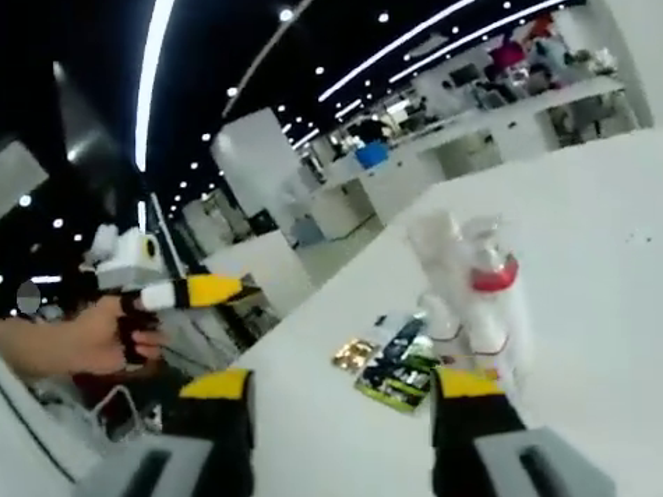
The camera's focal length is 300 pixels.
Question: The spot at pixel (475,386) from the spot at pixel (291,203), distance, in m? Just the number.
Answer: 4.477

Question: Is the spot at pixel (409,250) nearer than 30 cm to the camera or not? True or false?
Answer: False

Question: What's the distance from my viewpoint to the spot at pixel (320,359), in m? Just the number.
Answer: 0.459

